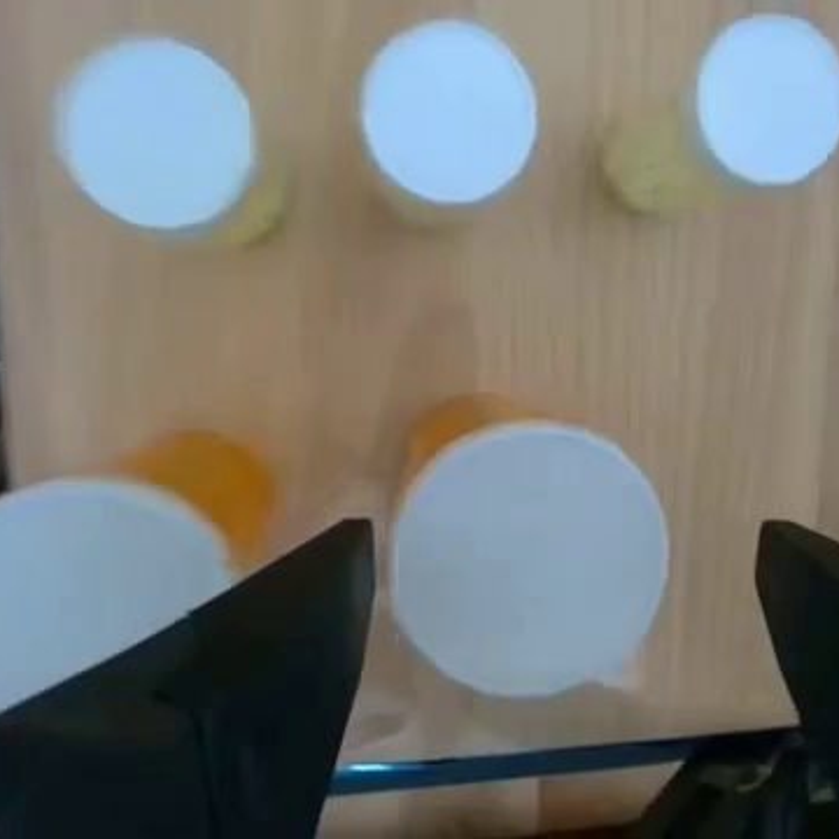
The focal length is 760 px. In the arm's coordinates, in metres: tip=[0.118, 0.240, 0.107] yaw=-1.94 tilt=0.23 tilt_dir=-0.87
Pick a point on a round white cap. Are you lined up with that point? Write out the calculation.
Round white cap: at (772, 80)
Where the gripper would land: (568, 519)
Gap right in the picture ≈ 0.033 m
Gap up in the picture ≈ 0.069 m
Picture right, in the arm's axes = (cos(yaw), sin(yaw)) = (cos(-1.94), sin(-1.94)) = (-0.361, -0.933)
Picture up, in the arm's axes = (-sin(yaw), cos(yaw)) = (0.933, -0.361)
Move = gap right × picture right + gap up × picture up = 0.033 × (-0.361, -0.933) + 0.069 × (0.933, -0.361) = (0.052, -0.056) m
Target = tip + move = (0.118, 0.240) + (0.052, -0.056) = (0.170, 0.184) m
Distance to move = √(0.052² + (-0.056)²) = 0.076 m
Lined up (within 0.02 m)? 0.076 ≥ 0.02, so no
